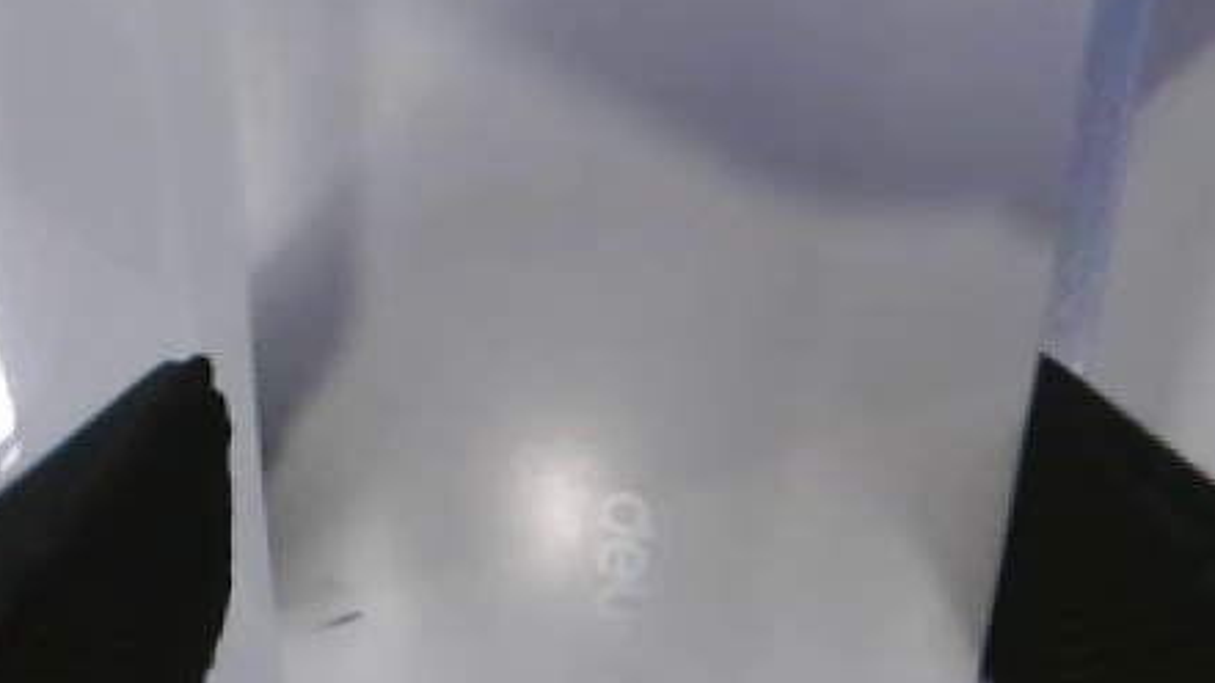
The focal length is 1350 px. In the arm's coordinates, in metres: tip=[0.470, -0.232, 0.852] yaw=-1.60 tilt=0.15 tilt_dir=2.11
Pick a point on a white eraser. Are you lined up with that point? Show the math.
White eraser: at (654, 265)
Where the gripper would land: (591, 440)
Offset right in the picture ≈ 0.006 m
Offset up in the picture ≈ 0.023 m
Picture right, in the arm's axes = (cos(yaw), sin(yaw)) = (cos(-1.60), sin(-1.60)) = (-0.029, -1.000)
Picture up, in the arm's axes = (-sin(yaw), cos(yaw)) = (1.000, -0.029)
Move = offset right * picture right + offset up * picture up = 0.006 * (-0.029, -1.000) + 0.023 * (1.000, -0.029) = (0.023, -0.007) m
Goal = tip + move = (0.470, -0.232) + (0.023, -0.007) = (0.493, -0.239) m
Length of the move = sqrt(0.023^2 + (-0.007)^2) = 0.024 m
Lined up (within 0.02 m)? 0.024 >= 0.02, so no
